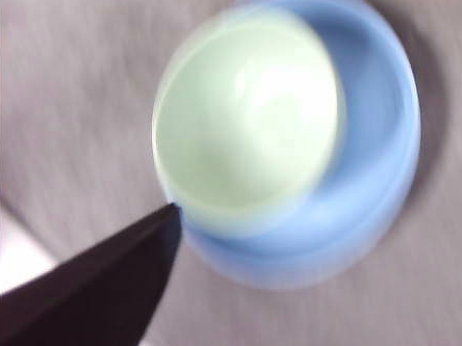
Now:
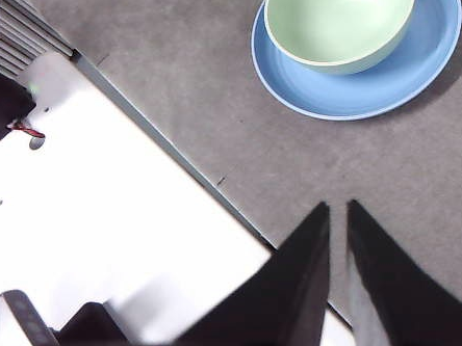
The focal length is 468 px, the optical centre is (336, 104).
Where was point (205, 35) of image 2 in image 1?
[119, 154]
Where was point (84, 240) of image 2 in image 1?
out of view
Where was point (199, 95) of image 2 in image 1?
hidden
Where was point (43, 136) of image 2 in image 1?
out of view
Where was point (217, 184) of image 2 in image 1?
out of view
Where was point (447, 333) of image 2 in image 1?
on the gripper
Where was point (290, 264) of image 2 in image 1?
on the gripper
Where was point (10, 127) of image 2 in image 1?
out of view
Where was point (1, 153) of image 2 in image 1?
out of view
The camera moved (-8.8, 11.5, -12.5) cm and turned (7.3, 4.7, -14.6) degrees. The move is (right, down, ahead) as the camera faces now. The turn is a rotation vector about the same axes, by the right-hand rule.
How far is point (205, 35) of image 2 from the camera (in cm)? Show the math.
Match in image 1: (119, 154)
Lens distortion: small
Without the rotation = (119, 154) rotated by (-7.3, -4.7, 14.6) degrees = (53, 153)
Parallax in x = 53 − 205 = -152 px
Pixels from centre = 53 − 336 = -283 px
Depth = (focal length × move right − pixels from centre × move ahead) / parallax = (468 × (-8.8) − (-283) × (-12.5)) / (-152) = (-4118.4 − 3537.5) / (-152) = -7655.9 / (-152) = 50.4 cm
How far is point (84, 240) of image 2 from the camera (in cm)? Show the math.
Match in image 1: out of view, so can't triangulate
Depth by eye ≈ 43.3 cm
